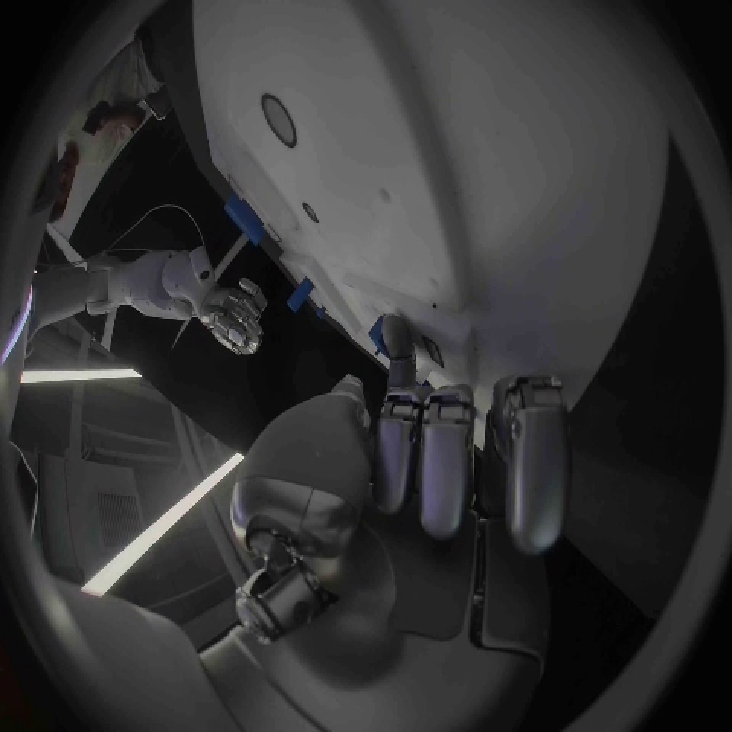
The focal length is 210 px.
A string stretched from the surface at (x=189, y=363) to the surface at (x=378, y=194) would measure 156 cm.
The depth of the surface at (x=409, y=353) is 13 cm.
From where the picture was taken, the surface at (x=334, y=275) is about 20 cm away.
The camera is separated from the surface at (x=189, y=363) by 106 cm.
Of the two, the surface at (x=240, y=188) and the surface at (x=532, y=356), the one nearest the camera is the surface at (x=532, y=356).
